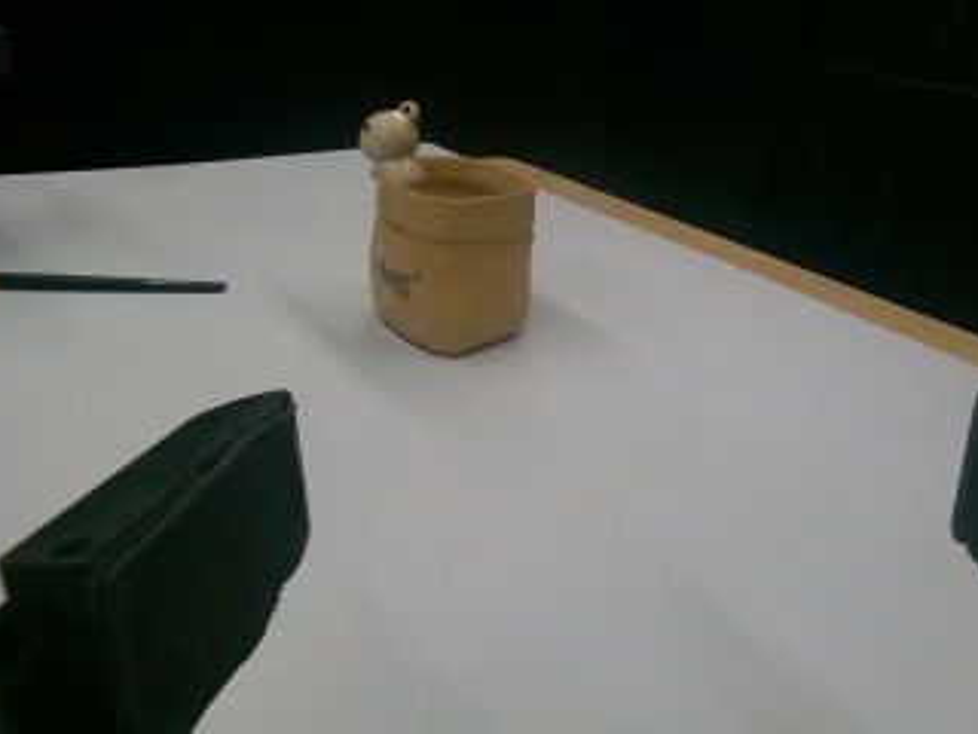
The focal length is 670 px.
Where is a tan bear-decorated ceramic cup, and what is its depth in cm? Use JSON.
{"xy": [453, 221], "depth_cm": 28.6}
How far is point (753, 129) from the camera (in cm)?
149.4
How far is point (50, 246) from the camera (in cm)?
38.5
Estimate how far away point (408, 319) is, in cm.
31.7
